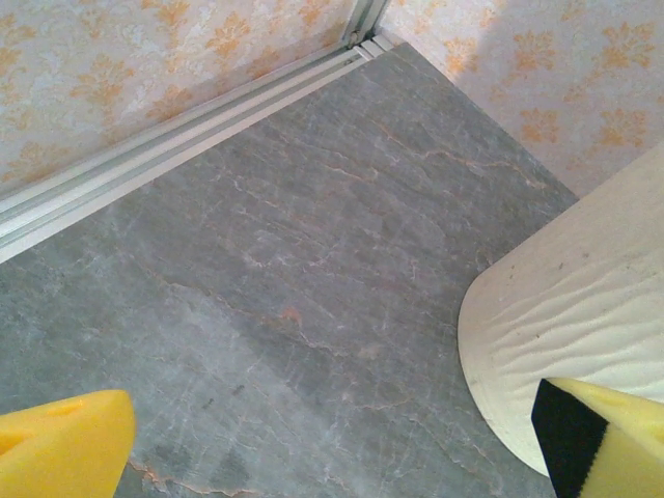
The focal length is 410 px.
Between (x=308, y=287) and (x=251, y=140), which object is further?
(x=251, y=140)

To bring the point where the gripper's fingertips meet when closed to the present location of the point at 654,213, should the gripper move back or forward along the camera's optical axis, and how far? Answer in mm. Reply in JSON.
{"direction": "forward", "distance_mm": 130}

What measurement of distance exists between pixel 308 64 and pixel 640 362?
460 mm

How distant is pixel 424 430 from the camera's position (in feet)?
1.115

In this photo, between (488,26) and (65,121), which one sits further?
(488,26)

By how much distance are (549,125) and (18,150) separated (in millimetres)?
594

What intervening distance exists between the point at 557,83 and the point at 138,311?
21.20 inches

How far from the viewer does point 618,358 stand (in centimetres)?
23.8

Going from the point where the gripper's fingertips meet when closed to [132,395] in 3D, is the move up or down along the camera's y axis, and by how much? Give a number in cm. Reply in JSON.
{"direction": "down", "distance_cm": 6.6}

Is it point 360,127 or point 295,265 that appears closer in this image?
point 295,265

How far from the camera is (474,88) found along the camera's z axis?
0.573 metres

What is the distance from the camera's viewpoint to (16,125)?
1.034ft

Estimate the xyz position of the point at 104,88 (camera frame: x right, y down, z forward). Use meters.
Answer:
(-0.194, -0.141, 0.352)

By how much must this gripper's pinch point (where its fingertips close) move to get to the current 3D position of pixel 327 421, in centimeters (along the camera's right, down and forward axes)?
(-0.1, 9.9, 22.3)

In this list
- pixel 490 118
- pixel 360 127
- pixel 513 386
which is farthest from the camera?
pixel 490 118

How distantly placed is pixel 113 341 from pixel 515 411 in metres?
0.317

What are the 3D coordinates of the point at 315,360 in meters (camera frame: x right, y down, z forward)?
(-0.009, 0.091, 0.335)

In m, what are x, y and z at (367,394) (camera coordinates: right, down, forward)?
(0.034, 0.120, 0.337)

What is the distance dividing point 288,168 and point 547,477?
37.2cm

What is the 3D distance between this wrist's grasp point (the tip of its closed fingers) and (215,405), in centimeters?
23.2

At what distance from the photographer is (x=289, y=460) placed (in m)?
0.296

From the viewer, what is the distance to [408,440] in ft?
1.088

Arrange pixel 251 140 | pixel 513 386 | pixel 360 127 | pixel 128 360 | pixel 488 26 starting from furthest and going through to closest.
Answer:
pixel 488 26 > pixel 360 127 > pixel 251 140 > pixel 513 386 > pixel 128 360

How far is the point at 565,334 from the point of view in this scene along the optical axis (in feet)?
0.882

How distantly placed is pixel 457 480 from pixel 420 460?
0.036 m

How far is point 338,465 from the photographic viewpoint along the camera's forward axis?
0.305 m

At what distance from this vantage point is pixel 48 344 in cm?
27.8
